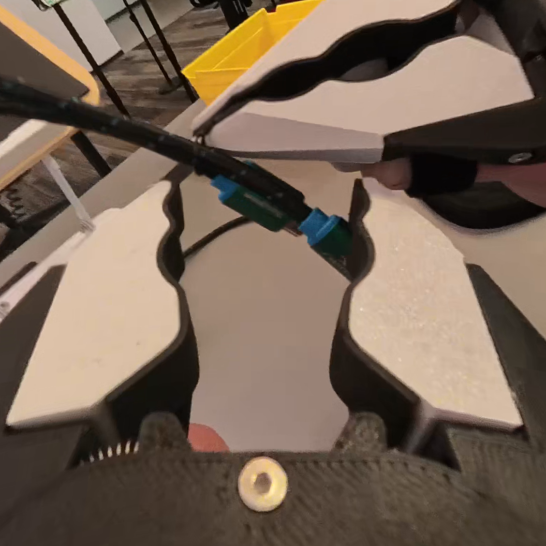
> Distance of pixel <508, 314> from camera < 10 centimetres?
yes
> What's the difference between how far pixel <55, 3> is and how far pixel <431, 376> is from the camera (centimetres)? Just the number.
110.2
> Which is farther from the spot the photo was taken from, pixel <217, 207> or pixel <140, 142>?
pixel <217, 207>
